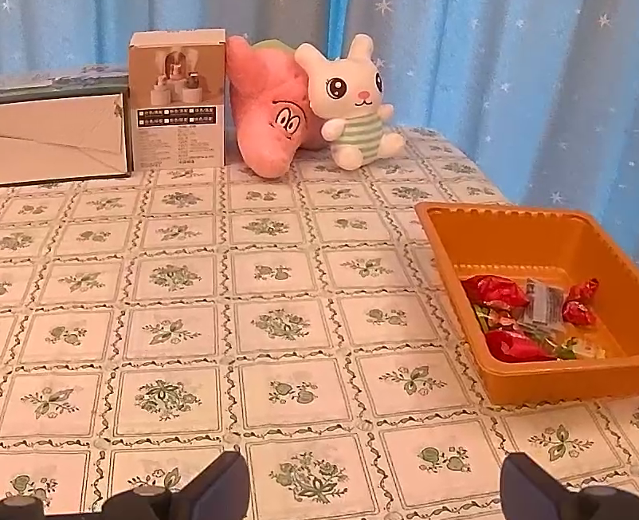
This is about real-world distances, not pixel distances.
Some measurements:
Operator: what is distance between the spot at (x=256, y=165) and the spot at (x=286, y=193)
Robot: About 0.062 m.
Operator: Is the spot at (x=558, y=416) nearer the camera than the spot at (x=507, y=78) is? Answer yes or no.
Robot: Yes.
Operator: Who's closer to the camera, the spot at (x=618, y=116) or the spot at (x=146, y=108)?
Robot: The spot at (x=146, y=108).
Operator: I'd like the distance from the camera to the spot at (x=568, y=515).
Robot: About 0.093 m.
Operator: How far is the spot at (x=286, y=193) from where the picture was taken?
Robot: About 0.783 m.
